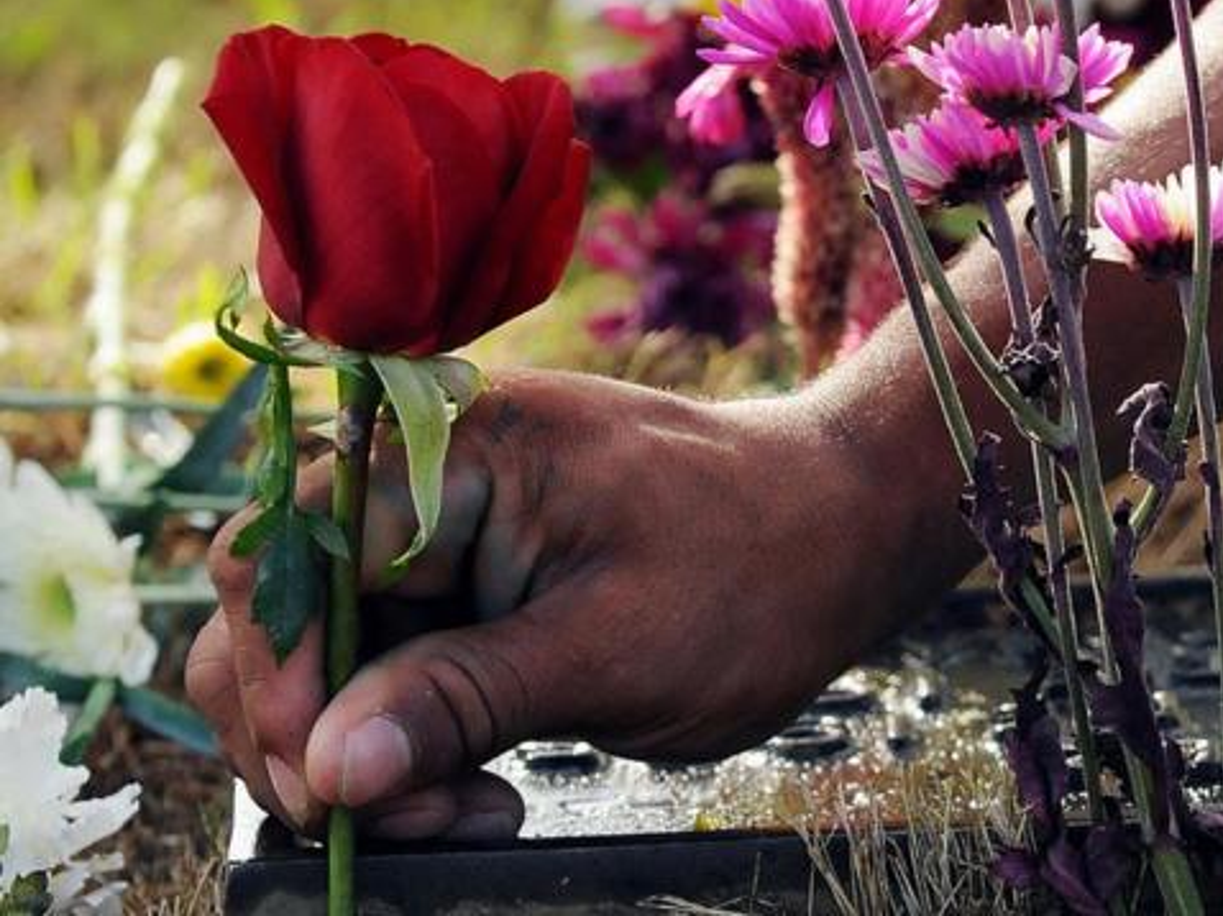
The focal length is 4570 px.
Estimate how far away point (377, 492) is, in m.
0.901
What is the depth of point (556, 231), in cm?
86.7
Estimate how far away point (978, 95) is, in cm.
80.2
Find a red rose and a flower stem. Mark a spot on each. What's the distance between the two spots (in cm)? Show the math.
Red rose: at (400, 188), depth ≈ 84.2 cm
Flower stem: at (1047, 497), depth ≈ 85.3 cm
Difference across the image ≈ 13.3 cm
Depth difference = 85.3 - 84.2 = 1.1 cm
Straight-line distance = sqrt(difference across the image^2 + depth difference^2) = sqrt(13.3^2 + 1.1^2) = 13.3 cm
